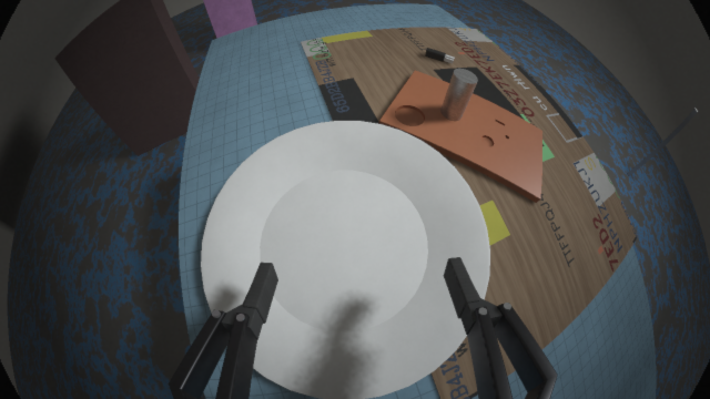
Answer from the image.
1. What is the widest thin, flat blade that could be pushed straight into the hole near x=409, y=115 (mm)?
35 mm.
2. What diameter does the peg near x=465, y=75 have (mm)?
27 mm.
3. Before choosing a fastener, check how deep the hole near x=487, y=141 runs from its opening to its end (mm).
3 mm.
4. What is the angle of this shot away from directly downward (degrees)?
26 degrees.
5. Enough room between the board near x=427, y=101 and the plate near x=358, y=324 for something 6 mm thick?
Yes.
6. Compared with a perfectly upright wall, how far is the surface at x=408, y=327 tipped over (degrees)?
73 degrees.
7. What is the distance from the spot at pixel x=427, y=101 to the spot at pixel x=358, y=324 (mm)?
254 mm.
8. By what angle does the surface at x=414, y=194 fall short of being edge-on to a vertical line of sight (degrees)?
73 degrees.
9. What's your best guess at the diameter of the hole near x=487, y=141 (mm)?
17 mm.
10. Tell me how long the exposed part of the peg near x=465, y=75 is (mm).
57 mm.
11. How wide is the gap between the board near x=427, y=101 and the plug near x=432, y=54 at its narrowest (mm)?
65 mm.
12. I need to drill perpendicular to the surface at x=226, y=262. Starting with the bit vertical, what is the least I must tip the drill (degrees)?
13 degrees.
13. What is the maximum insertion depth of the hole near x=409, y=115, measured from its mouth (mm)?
5 mm.
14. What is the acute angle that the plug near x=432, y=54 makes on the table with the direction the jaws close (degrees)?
25 degrees.
